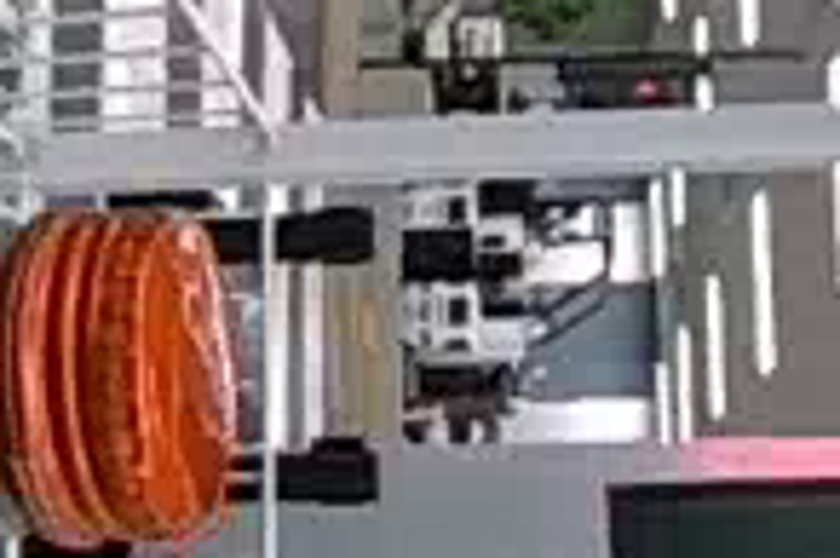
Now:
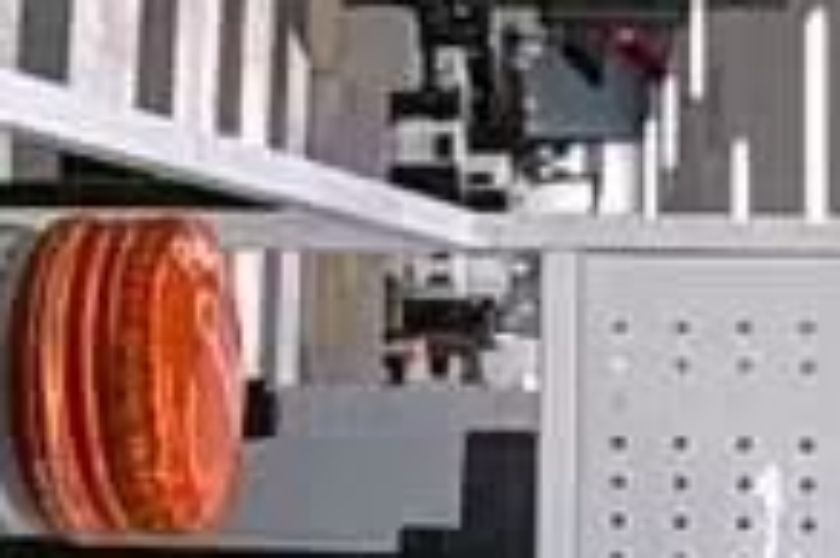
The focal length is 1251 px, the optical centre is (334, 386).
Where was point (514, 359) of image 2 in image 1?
[534, 424]
